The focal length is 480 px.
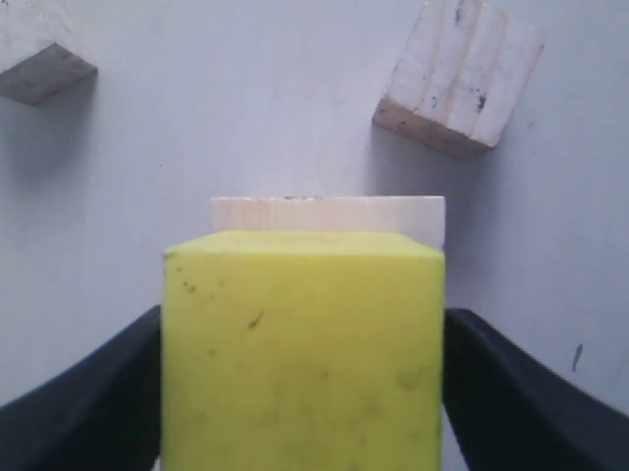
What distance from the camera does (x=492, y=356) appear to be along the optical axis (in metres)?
0.09

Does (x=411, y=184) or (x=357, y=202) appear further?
(x=411, y=184)

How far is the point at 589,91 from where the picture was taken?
23.8cm

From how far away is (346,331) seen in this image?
0.10 metres

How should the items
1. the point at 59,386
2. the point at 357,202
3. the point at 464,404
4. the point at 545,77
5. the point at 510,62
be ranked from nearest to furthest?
the point at 59,386
the point at 464,404
the point at 357,202
the point at 510,62
the point at 545,77

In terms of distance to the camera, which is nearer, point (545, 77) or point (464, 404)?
point (464, 404)

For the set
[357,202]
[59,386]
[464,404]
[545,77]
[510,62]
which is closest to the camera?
[59,386]

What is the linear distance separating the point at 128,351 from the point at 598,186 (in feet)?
0.76

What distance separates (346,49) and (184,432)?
0.20 metres

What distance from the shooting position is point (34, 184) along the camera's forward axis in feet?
0.80

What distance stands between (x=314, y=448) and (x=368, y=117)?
0.18 m

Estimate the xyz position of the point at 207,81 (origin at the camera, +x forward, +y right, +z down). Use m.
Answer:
(0.242, -0.052, -0.066)

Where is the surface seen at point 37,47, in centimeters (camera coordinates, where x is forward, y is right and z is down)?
(20.5, -11.5, -7.0)

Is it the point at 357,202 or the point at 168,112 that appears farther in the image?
the point at 168,112

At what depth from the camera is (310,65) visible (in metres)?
0.24

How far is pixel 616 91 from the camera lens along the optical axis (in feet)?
0.78

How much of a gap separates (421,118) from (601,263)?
4.89 inches

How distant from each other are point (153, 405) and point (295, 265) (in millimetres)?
41

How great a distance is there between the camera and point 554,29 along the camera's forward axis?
0.24 meters

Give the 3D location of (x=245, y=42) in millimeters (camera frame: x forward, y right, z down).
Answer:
(241, -34, -85)

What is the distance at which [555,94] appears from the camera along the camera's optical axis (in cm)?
23.8

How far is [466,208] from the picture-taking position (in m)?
0.24

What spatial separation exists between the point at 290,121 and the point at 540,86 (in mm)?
123
